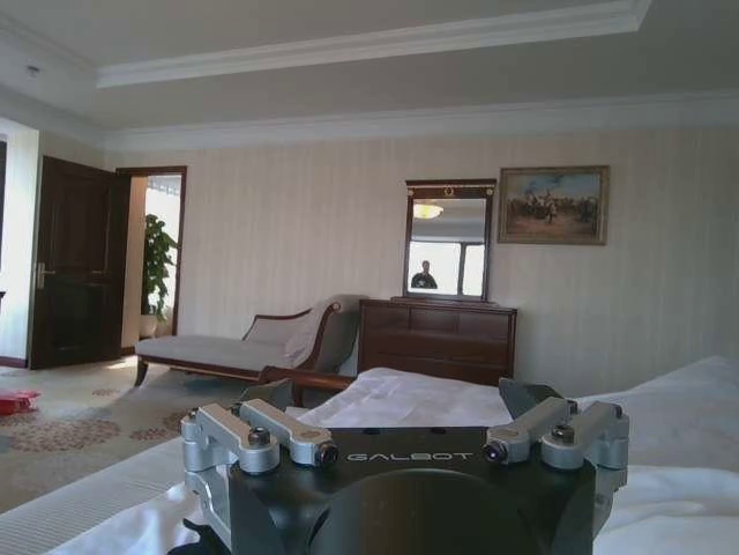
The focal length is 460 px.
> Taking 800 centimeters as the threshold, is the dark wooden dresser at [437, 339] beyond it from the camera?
no
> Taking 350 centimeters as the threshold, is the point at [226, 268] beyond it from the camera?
yes
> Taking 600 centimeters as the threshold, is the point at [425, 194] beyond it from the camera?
no
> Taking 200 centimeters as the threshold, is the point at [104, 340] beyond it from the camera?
yes
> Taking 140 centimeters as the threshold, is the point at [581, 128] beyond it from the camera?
yes
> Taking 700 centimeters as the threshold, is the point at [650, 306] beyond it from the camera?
no
